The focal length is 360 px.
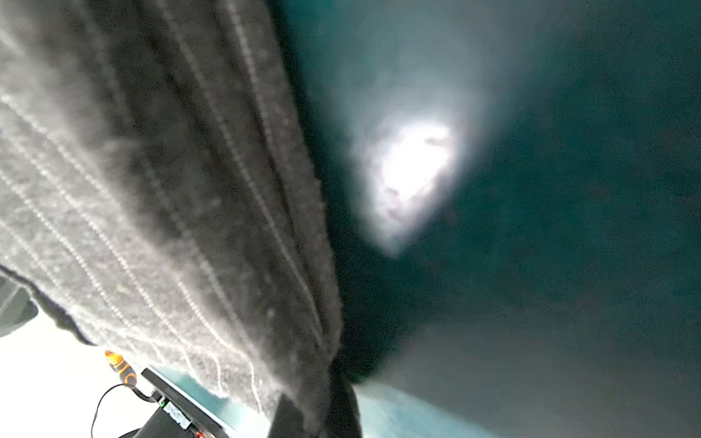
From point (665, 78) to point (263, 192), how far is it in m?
0.05

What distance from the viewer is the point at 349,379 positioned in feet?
0.34

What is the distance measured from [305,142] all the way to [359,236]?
19mm

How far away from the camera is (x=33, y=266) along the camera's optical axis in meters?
0.08

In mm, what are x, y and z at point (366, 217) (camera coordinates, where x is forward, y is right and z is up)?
(63, 2, 0)

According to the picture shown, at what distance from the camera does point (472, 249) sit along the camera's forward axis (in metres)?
0.06

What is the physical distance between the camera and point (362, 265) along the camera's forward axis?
72 millimetres

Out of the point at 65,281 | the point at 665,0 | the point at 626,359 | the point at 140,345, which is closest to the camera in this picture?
the point at 665,0

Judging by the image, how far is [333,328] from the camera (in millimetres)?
80

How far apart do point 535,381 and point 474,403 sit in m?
0.02

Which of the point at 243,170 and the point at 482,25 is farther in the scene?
the point at 243,170

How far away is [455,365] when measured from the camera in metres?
0.08

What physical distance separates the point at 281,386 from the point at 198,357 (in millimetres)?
36

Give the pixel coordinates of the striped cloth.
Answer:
[64, 85]

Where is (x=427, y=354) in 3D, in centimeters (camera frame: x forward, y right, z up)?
(7.9, 1.5, -2.5)

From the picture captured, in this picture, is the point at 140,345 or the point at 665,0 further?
the point at 140,345

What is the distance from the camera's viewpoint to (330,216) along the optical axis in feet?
0.22

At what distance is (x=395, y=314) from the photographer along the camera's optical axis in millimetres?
77
